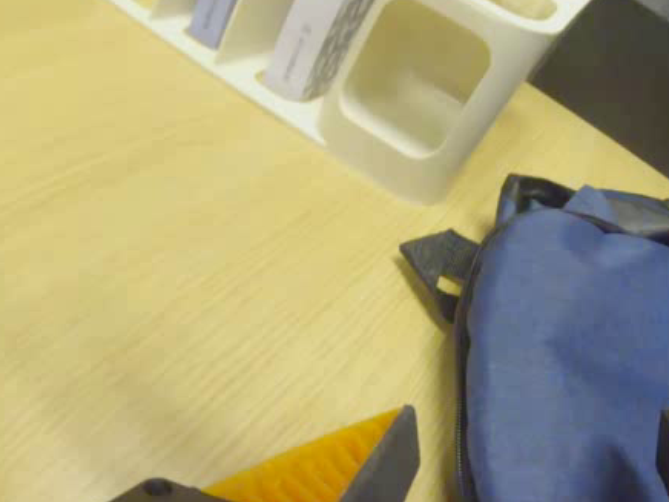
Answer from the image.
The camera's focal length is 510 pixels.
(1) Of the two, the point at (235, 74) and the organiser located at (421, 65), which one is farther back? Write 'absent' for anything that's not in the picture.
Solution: point at (235, 74)
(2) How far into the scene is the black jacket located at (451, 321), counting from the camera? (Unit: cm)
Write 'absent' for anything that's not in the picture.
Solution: absent
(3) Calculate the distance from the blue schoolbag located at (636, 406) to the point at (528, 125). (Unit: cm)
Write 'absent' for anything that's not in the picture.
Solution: 40.6
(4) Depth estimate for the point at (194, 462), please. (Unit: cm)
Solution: 17.1
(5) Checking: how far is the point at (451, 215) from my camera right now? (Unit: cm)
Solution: 32.2
